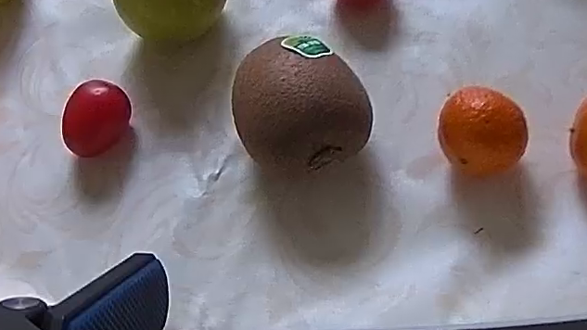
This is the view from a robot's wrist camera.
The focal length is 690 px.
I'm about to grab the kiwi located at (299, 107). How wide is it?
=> About 5 cm, judging by the image.
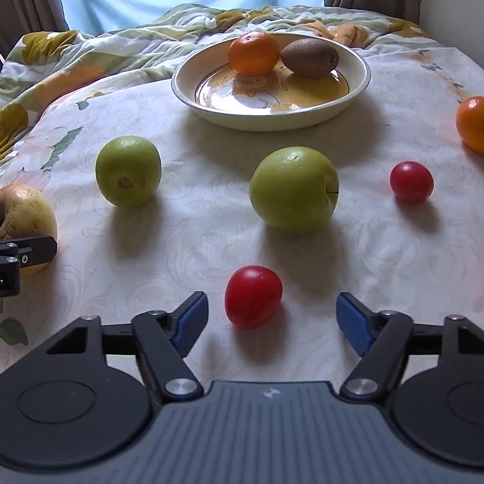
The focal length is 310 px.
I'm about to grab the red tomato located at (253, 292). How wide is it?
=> About 3 cm, judging by the image.
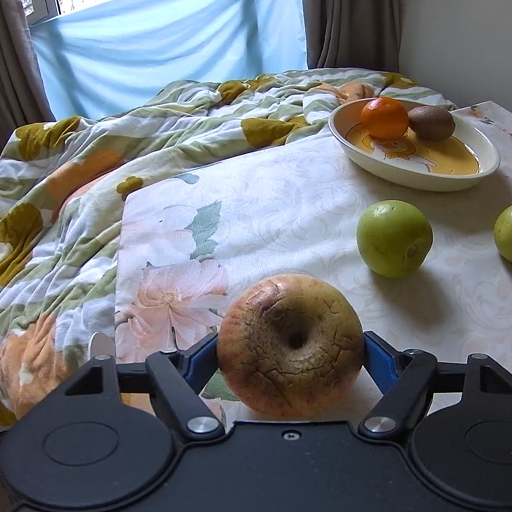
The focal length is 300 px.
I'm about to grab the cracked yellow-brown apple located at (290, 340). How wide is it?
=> About 6 cm, judging by the image.
